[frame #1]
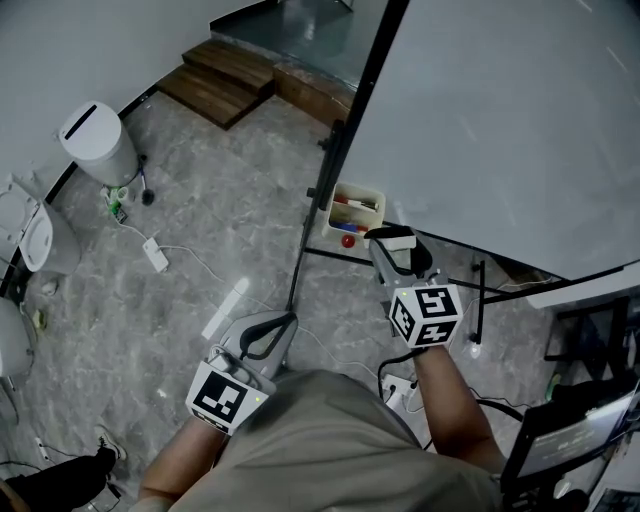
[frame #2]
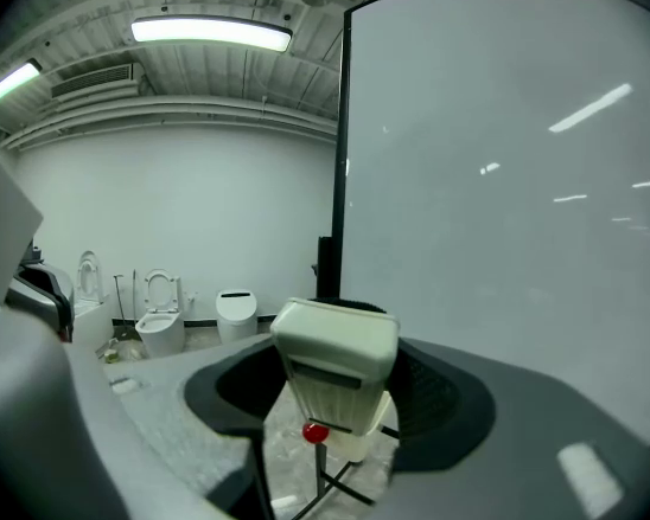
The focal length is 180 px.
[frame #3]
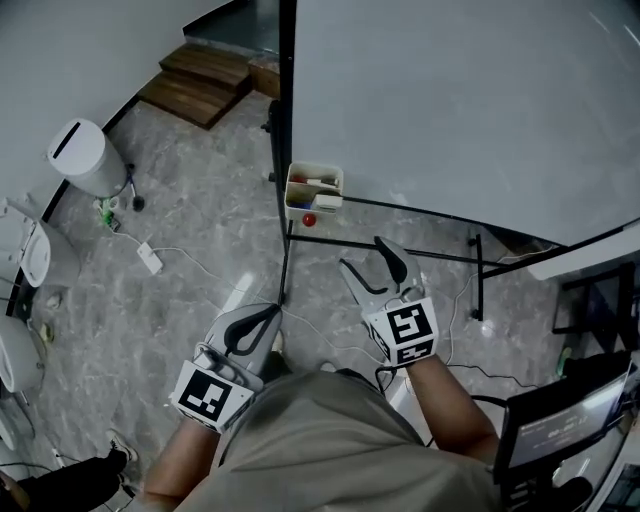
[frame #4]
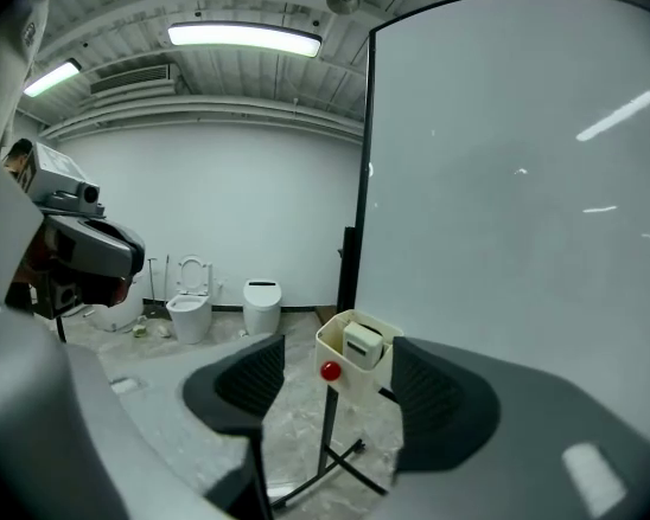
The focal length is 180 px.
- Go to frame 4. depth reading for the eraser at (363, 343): 22.2 cm
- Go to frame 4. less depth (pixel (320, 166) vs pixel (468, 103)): Pixel (468, 103)
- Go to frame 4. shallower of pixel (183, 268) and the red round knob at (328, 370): The red round knob at (328, 370)
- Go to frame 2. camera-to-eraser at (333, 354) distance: 6.4 cm
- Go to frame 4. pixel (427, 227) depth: 24.3 cm
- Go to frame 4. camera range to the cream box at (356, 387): 23.5 cm
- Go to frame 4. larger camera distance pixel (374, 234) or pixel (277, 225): Pixel (277, 225)
